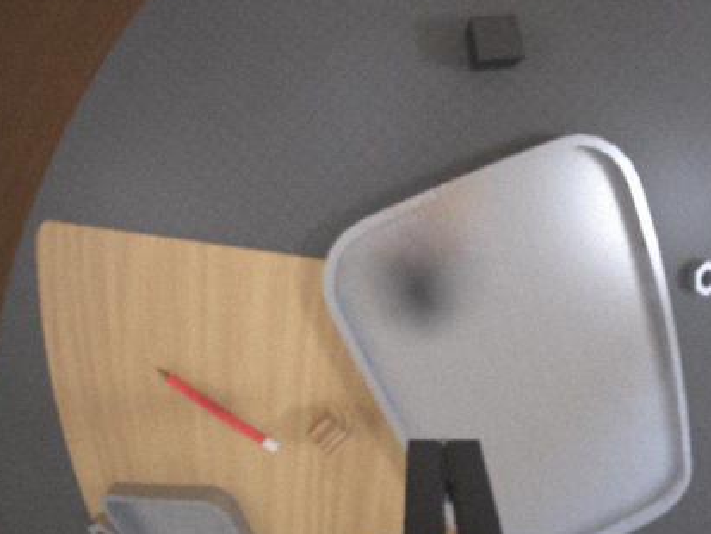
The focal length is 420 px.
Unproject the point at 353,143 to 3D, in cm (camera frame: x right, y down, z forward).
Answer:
(-0.2, -6.3, 21.0)

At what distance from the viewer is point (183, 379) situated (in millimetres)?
247

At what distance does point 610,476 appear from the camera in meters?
0.226

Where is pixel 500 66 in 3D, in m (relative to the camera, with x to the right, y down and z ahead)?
(0.069, -0.103, 0.187)

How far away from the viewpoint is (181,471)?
264 millimetres

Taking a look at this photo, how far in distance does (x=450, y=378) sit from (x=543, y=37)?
7.73 inches

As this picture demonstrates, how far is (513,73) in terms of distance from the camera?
0.193 meters

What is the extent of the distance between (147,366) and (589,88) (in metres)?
0.313

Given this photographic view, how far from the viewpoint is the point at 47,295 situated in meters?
0.250

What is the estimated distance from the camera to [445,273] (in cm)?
21.2

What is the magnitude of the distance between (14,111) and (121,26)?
44.0cm

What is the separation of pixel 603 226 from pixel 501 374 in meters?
0.101

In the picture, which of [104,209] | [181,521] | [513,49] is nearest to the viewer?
[513,49]

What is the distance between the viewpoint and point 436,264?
8.32 inches

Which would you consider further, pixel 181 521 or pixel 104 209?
pixel 181 521

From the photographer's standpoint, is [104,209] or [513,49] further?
[104,209]

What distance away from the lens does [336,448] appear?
222 mm
